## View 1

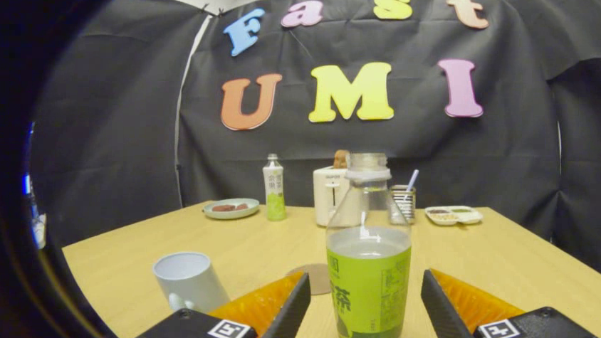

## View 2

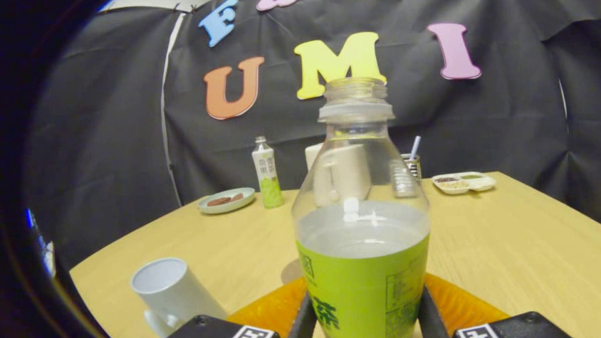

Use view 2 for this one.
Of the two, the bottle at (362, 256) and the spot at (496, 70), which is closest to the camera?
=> the bottle at (362, 256)
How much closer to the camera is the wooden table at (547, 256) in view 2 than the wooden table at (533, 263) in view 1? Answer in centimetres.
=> 6.1 cm
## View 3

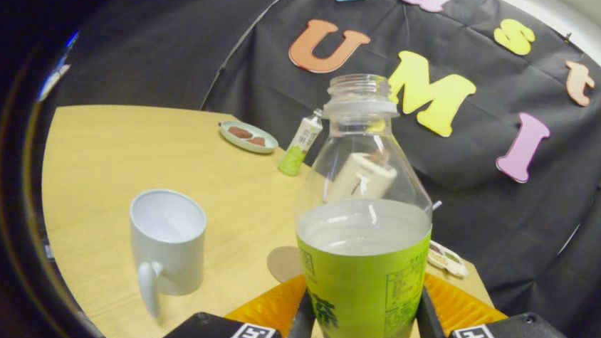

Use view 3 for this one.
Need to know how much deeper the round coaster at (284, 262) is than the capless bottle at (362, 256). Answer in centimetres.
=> 23.0 cm
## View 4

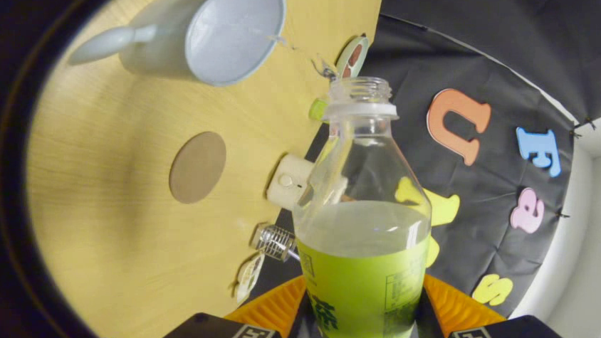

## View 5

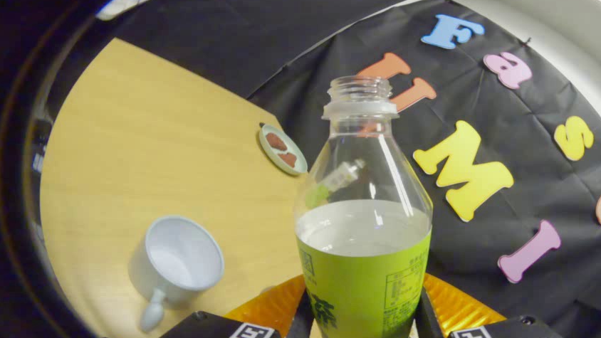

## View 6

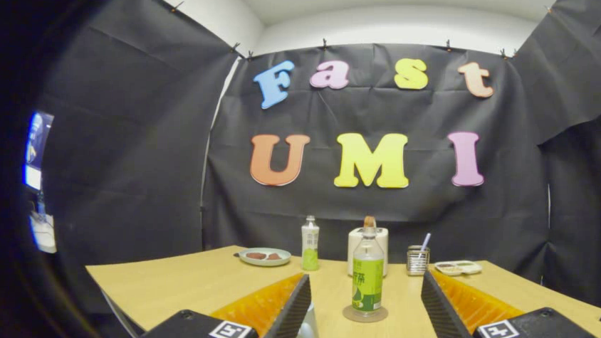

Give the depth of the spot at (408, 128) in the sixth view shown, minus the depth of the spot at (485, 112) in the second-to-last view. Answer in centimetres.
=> 33.7 cm
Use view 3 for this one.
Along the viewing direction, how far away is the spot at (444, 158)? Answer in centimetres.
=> 67.1 cm
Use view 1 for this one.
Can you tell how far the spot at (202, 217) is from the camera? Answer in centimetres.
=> 75.7 cm
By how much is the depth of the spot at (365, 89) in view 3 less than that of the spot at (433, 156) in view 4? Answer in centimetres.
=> 67.9 cm
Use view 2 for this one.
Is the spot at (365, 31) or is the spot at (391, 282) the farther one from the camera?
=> the spot at (365, 31)
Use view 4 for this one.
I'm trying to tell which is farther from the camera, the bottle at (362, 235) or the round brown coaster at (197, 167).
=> the round brown coaster
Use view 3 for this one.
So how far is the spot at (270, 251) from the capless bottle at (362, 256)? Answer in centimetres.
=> 27.7 cm
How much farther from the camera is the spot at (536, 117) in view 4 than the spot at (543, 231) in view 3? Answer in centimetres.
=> 23.1 cm
